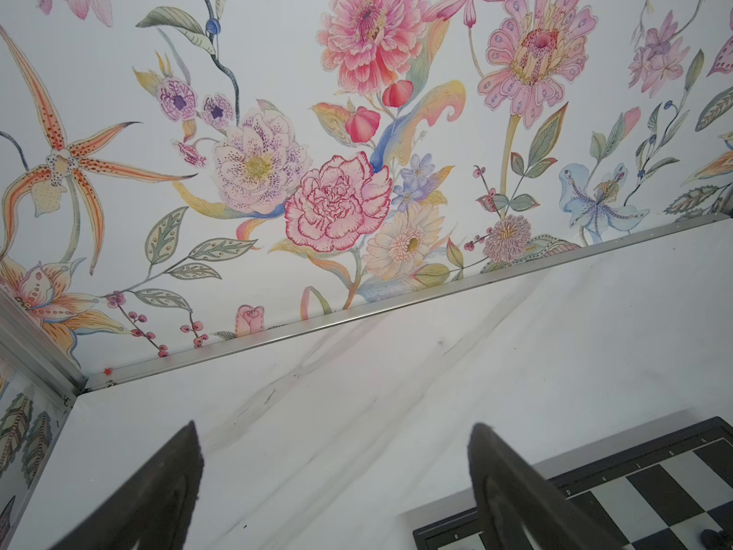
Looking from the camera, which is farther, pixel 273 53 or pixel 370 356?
pixel 370 356

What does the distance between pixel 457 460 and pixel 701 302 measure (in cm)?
41.7

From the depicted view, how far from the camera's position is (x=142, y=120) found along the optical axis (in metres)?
0.30

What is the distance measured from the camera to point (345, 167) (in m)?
0.41

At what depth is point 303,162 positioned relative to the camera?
15.04 inches

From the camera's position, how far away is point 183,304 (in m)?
0.43

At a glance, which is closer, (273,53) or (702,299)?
(273,53)

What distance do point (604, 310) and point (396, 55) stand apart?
427 millimetres

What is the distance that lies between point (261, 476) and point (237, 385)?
0.388 feet

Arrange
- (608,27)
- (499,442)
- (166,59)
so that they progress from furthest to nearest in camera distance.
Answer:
(608,27), (166,59), (499,442)

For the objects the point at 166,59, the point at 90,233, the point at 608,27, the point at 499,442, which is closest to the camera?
the point at 499,442

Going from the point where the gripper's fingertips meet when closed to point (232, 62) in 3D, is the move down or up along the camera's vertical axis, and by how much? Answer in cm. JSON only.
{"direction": "up", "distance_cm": 25.4}

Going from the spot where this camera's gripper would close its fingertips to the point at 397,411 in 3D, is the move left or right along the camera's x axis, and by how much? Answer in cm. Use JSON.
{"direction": "right", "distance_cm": 4.4}

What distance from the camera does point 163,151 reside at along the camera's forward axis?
32.1 cm

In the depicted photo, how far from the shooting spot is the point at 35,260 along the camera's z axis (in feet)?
1.09

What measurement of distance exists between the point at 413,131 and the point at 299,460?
395 mm

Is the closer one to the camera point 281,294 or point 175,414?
point 175,414

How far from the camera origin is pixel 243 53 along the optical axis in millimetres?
301

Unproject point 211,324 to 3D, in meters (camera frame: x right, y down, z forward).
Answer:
(-0.245, 0.072, 0.463)

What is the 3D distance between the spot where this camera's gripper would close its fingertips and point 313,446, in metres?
0.29

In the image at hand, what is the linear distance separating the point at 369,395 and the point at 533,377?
0.652 feet

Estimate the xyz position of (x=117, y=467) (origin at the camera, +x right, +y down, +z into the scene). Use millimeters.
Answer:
(-286, 206, 329)

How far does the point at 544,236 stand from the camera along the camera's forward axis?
0.59 m

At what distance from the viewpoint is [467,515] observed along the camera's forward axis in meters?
0.28

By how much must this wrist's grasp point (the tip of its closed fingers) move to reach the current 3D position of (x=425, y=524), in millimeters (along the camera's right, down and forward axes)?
(62, 163, 198)

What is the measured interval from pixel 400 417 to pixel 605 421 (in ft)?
0.70

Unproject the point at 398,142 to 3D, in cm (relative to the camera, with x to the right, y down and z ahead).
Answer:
(3.9, -16.4, 41.1)
